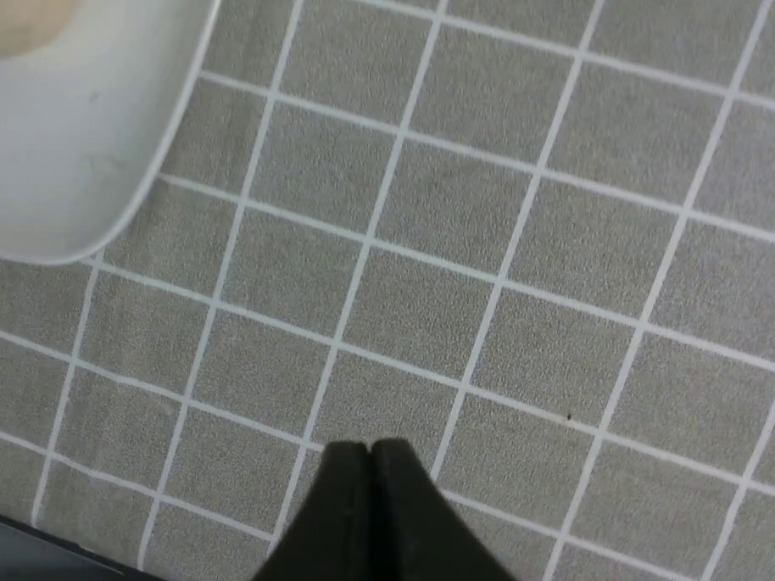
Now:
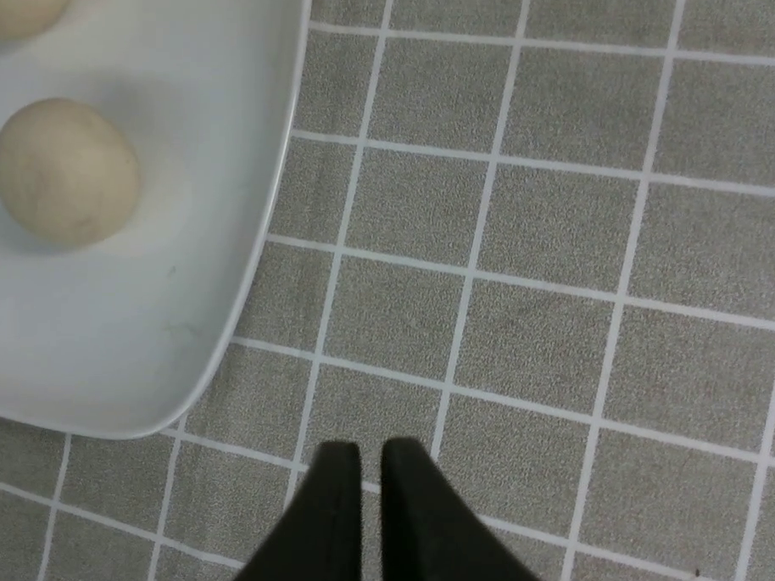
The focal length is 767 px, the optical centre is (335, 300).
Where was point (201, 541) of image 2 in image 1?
[117, 365]
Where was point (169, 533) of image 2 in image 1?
[84, 356]
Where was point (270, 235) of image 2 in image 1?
[201, 70]
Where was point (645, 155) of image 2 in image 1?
[583, 33]
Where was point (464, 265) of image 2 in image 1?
[396, 124]
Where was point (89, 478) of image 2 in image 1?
[1, 299]
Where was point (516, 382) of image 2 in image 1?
[433, 241]
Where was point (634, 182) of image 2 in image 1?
[569, 59]
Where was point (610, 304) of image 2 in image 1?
[529, 176]
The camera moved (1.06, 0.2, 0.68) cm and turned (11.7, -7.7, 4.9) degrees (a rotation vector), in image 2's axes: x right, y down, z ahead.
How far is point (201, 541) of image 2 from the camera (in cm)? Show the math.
In image 1: (117, 365)
Lens distortion: small
Without the rotation = (117, 365) rotated by (-11.7, 7.7, -4.9) degrees = (232, 538)
Disparity in x = 232 − 201 = 31 px
Pixels from centre = 232 − 335 = -103 px
Depth = (focal length × move right − pixels from centre × move ahead) ÷ disparity = (767 × 1.06 − (-103) × 0.68) ÷ 31 = (813.02 − (-70.04)) ÷ 31 = 883.06 ÷ 31 = 28.5 cm
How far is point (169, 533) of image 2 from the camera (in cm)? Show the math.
In image 1: (84, 356)
Lens distortion: small
Without the rotation = (84, 356) rotated by (-11.7, 7.7, -4.9) degrees = (199, 531)
Disparity in x = 199 − 169 = 30 px
Pixels from centre = 199 − 335 = -136 px
Depth = (focal length × move right − pixels from centre × move ahead) ÷ disparity = (767 × 1.06 − (-136) × 0.68) ÷ 30 = (813.02 − (-92.48)) ÷ 30 = 905.5 ÷ 30 = 30.2 cm
